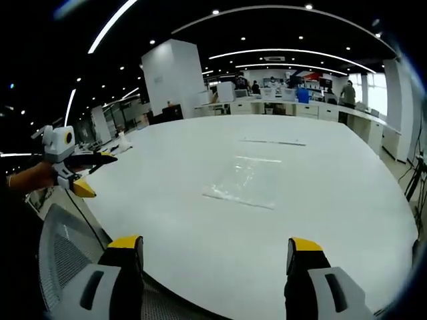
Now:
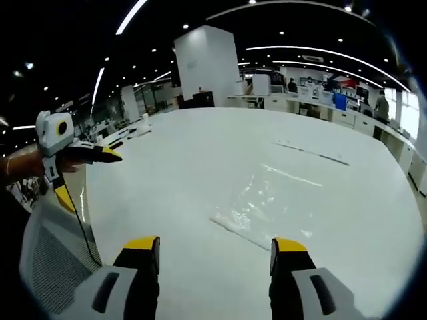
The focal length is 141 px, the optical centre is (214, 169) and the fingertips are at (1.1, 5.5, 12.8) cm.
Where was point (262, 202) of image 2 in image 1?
[239, 188]
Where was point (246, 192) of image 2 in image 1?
[223, 183]
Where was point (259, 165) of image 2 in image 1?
[231, 160]
